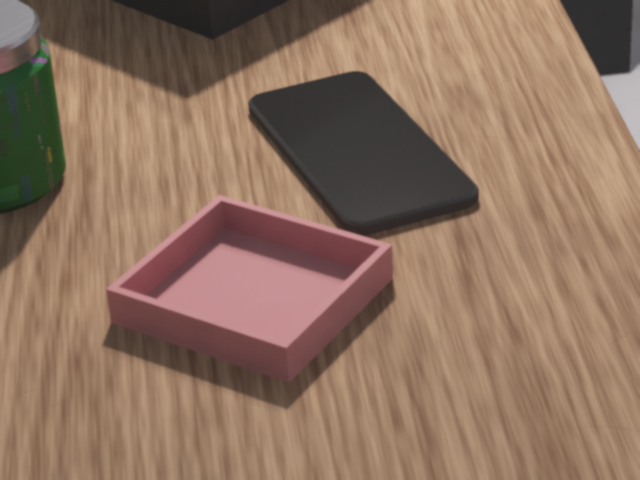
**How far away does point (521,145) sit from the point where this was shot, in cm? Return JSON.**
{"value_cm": 103.8}

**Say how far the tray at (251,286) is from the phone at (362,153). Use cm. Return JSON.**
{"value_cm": 13.1}

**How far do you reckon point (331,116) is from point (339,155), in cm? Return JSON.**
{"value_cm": 4.5}

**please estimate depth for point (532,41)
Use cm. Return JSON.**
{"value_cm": 114.4}

